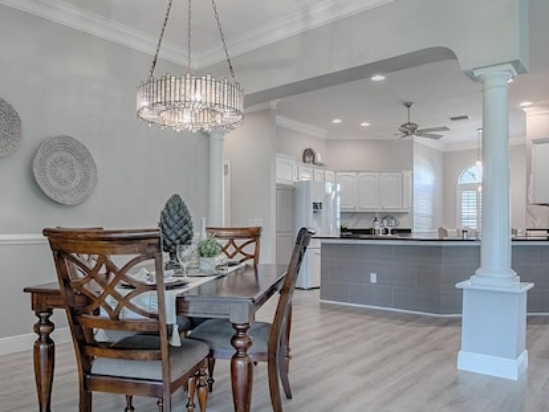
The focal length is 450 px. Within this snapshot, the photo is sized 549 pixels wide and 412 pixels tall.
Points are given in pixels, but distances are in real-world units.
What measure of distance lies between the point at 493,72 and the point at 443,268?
2573 mm

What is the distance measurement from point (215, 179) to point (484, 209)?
2.81 m

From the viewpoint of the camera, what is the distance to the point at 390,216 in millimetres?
9234

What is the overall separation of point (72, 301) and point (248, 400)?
2.67 feet

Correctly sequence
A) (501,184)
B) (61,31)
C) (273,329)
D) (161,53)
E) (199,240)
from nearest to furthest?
1. (273,329)
2. (199,240)
3. (501,184)
4. (61,31)
5. (161,53)

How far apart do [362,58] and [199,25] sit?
1.59 m

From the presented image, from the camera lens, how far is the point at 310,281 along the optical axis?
7343mm

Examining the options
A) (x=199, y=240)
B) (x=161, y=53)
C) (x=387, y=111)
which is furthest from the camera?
(x=387, y=111)

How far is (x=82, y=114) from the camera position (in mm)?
3974

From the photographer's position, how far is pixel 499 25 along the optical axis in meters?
3.22

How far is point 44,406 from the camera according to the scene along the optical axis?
1900 millimetres

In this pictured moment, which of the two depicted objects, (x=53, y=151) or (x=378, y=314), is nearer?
(x=53, y=151)

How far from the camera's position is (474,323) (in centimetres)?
326

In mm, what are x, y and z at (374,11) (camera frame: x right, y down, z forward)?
(784, -1538, 3789)

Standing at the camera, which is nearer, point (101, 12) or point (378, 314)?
point (101, 12)

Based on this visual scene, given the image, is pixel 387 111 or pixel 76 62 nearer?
pixel 76 62

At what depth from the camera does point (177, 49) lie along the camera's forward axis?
15.8 ft

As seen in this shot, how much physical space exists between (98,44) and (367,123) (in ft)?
16.9

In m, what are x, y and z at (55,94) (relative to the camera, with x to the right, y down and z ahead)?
(-1.87, -0.94, 3.79)

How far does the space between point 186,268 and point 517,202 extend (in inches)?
319

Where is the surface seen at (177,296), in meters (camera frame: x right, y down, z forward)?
(-0.40, 0.37, 1.81)

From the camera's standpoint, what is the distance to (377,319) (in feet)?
16.2

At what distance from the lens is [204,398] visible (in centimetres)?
214
